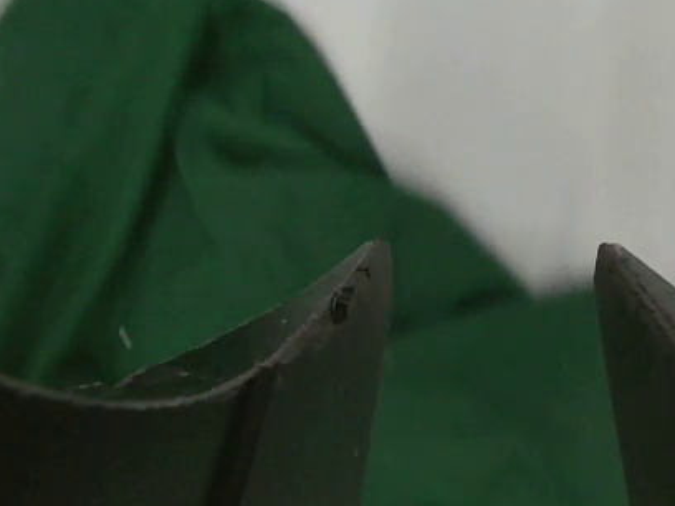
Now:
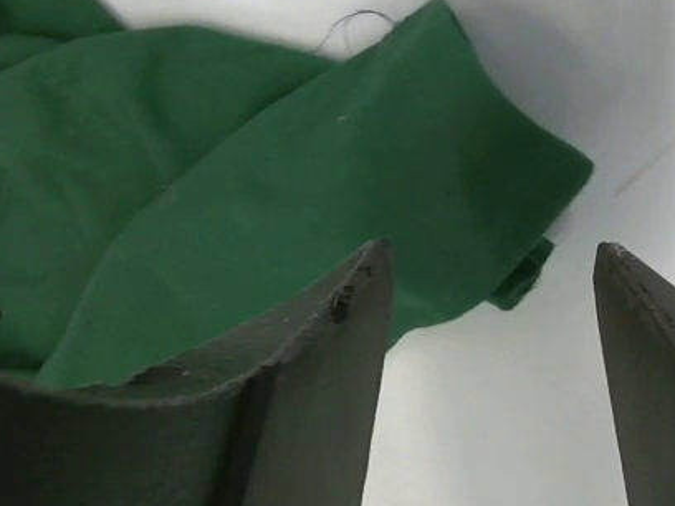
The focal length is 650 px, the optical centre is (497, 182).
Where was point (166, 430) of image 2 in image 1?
on the gripper
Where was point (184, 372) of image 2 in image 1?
on the gripper
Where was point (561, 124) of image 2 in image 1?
out of view
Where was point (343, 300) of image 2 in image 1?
on the gripper
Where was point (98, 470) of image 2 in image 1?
on the gripper
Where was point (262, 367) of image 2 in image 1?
on the gripper
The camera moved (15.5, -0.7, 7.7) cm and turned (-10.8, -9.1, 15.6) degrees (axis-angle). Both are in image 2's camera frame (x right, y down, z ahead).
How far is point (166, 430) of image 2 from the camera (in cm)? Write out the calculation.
Same point in image 1: it moves with the camera, so can't triangulate
Depth by eye ≈ 5.0 cm
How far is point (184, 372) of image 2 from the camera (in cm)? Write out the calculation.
Same point in image 1: it moves with the camera, so can't triangulate
Depth by eye ≈ 7.7 cm
